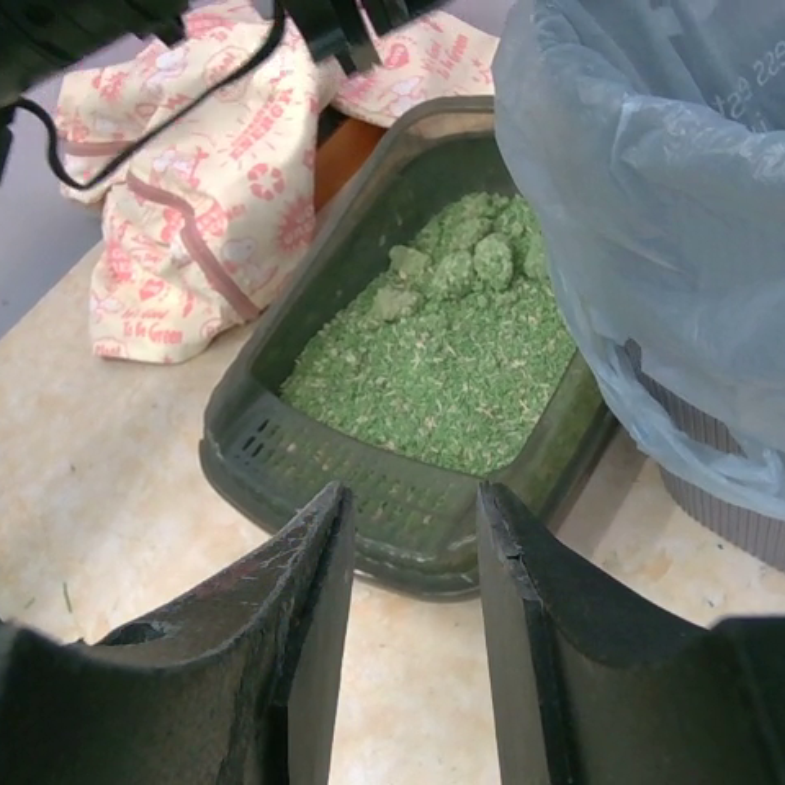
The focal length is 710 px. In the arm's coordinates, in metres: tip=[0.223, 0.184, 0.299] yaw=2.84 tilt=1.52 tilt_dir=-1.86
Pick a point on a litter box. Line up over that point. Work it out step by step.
Litter box: at (275, 453)
Where the gripper would land: (580, 753)
Offset right in the image ≈ -0.161 m
Offset up in the image ≈ 0.168 m
Image right, in the arm's axes = (cos(yaw), sin(yaw)) = (cos(2.84), sin(2.84)) = (-0.955, 0.297)
Image up, in the arm's axes = (-sin(yaw), cos(yaw)) = (-0.297, -0.955)
Move = offset right × image right + offset up × image up = -0.161 × (-0.955, 0.297) + 0.168 × (-0.297, -0.955) = (0.104, -0.208) m
New position = tip + move = (0.223, 0.184) + (0.104, -0.208) = (0.327, -0.024) m
Length of the move = √(0.104² + (-0.208)²) = 0.233 m
Lined up before moving (within 0.02 m)? 0.233 ≥ 0.02, so no
